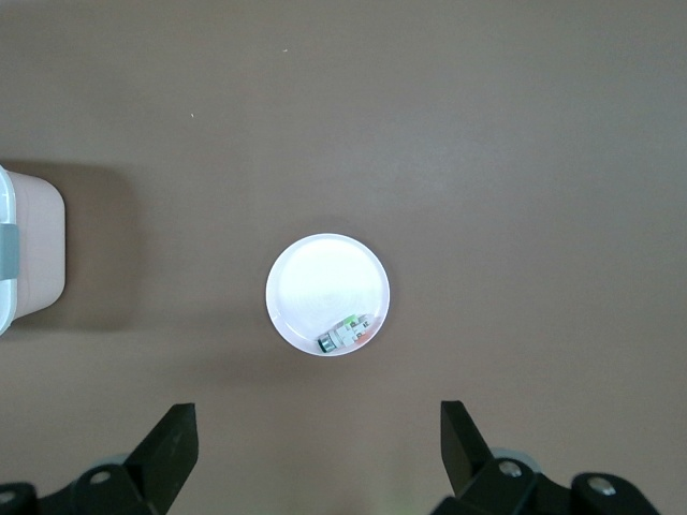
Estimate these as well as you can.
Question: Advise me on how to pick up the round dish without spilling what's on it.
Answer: Grip it gently by the rim and keep it level as you lift so the small item doesn't slide off.

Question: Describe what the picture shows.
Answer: A round white plate holding a small white item with a green patch sits on a plain brownish-grey surface, with part of a white container at the left and two black gripper fingers at the bottom.

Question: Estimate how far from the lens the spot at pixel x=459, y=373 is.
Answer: It's roughly 645 mm from the lens.

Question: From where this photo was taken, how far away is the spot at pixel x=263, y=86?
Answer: Estimated at 612 mm.

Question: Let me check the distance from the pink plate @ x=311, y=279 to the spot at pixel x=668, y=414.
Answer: Just about 600 mm.

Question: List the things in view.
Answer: White plate, small white-and-green item, white container, black gripper fingers

